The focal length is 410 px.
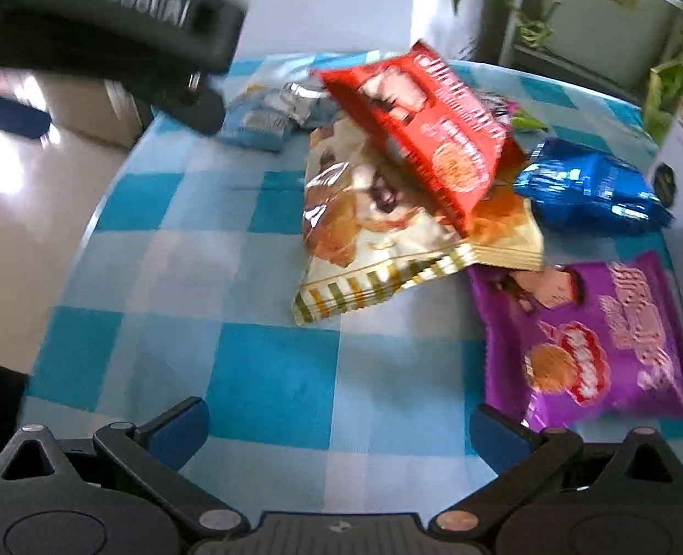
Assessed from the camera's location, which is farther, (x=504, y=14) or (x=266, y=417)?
(x=504, y=14)

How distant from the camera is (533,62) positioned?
1.819 feet

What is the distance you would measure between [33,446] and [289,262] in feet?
0.528

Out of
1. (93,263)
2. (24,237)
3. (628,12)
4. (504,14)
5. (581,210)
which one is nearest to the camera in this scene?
(581,210)

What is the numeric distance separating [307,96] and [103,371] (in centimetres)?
21.6

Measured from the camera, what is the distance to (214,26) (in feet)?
0.232

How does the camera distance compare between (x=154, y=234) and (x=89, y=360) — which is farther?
(x=154, y=234)

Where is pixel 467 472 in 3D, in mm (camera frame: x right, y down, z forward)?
(53, 81, 152)

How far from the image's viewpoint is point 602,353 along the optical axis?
145mm

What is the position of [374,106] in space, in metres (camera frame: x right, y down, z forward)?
(0.014, -0.072, 0.162)

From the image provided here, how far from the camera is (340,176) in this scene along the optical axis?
0.615 feet

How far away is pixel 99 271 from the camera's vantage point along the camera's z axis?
0.702ft

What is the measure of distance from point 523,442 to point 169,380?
0.507 feet

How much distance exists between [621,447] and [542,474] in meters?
0.021

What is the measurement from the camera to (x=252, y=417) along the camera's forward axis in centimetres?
16.8

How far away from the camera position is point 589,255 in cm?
21.5

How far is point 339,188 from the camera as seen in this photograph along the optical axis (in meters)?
0.182
